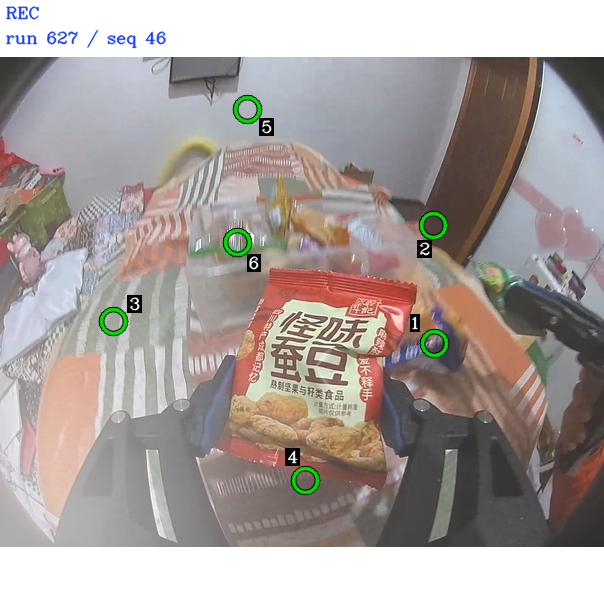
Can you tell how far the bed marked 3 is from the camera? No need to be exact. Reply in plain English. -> Looks like 19 cm.
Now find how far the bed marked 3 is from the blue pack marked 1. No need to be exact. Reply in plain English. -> Close to 32 cm.
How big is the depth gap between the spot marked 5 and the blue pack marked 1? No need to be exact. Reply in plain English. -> By about 84 cm.
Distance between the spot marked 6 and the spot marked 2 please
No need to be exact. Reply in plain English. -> It's about 238 cm.
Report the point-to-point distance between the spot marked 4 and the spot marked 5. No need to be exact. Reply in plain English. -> 160 cm or so.
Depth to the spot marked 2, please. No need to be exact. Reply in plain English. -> Its depth is about 199 cm.
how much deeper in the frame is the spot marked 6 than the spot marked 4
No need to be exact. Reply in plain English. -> I'd say 5 cm.
